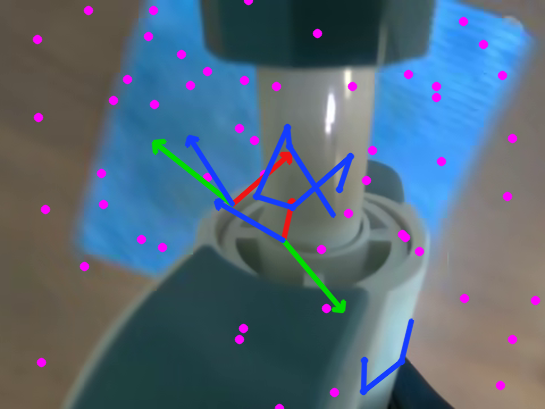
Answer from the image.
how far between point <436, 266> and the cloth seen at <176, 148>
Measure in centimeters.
Between point <436, 266> and the cloth seen at <176, 148>, the distance is 25.8 centimeters.
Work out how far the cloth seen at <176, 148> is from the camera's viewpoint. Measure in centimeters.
The cloth seen at <176, 148> lies at roughly 30.9 centimeters from the camera.
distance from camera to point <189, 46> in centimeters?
Measured from the camera, point <189, 46> is 29.4 centimeters away.
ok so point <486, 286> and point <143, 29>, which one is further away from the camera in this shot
Of point <486, 286> and point <143, 29>, the one farther from the camera is point <486, 286>.
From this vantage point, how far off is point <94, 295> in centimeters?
The distance from the camera to point <94, 295> is 33.0 centimeters.
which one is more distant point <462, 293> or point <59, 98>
Comparing point <59, 98> and point <462, 293>, the more distant object is point <462, 293>.
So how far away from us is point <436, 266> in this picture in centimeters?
Looking through the camera, point <436, 266> is about 33.8 centimeters away.
